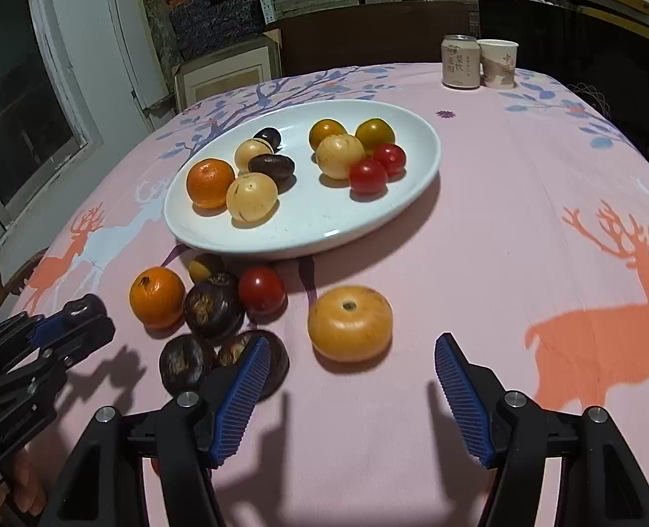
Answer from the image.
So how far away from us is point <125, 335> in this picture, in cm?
The depth is 20.7 centimeters.
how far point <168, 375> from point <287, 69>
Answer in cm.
Around 142.4 centimeters, point to point.
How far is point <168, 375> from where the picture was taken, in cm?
15.5 centimeters or so.
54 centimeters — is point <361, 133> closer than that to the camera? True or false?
True.
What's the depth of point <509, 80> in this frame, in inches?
Approximately 14.7 inches.
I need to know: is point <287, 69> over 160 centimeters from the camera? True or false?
False.
